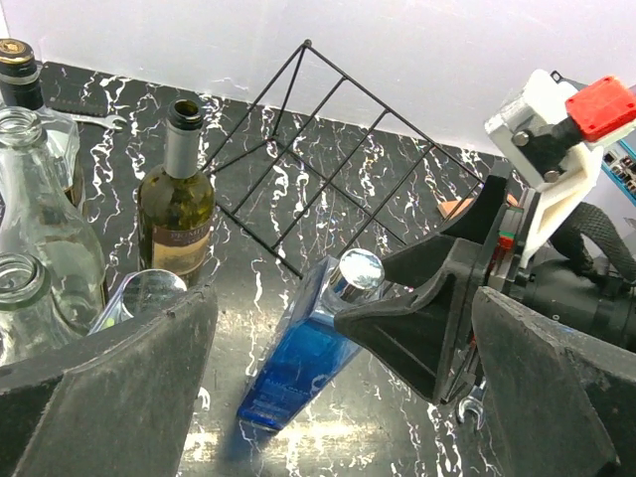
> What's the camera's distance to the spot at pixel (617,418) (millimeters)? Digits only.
66
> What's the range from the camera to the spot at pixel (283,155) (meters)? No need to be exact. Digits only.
0.80
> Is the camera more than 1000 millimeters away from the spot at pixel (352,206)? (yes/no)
no
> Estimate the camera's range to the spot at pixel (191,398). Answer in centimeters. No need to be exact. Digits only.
13
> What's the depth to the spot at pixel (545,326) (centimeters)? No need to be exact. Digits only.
10
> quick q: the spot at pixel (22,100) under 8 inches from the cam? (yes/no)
no
